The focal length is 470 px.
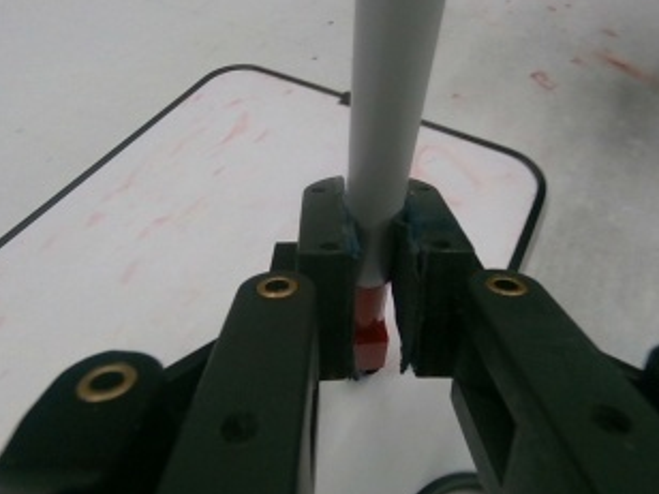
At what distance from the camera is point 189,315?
0.146 meters

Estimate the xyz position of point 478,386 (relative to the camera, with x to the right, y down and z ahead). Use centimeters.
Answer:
(2.5, 2.3, 7.7)

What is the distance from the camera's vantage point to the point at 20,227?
6.67 inches

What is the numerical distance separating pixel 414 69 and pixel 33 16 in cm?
29.0

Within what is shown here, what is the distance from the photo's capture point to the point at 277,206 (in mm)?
173

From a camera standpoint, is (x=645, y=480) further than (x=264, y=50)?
No

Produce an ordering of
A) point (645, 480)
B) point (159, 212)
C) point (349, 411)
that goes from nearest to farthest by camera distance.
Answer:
point (645, 480)
point (349, 411)
point (159, 212)

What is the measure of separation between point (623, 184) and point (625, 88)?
0.071 m

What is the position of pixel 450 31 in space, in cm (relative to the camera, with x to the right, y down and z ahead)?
(6.7, -12.0, 25.6)

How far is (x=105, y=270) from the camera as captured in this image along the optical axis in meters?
0.157

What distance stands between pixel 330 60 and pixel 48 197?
145 mm

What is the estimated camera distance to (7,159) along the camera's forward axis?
19.7cm

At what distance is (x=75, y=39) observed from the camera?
25.5cm

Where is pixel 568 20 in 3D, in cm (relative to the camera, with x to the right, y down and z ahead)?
(13.7, -13.1, 26.2)

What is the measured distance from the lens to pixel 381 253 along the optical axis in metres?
0.100

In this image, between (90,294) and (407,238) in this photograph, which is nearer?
(407,238)

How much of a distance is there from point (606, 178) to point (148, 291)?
0.584ft

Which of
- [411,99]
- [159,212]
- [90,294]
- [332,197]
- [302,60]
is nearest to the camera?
[411,99]

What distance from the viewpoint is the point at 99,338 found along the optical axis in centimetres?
14.2

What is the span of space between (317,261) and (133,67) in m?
0.206

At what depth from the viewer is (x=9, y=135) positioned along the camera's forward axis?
0.205 metres

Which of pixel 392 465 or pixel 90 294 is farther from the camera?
pixel 90 294

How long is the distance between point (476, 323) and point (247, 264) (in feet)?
0.325
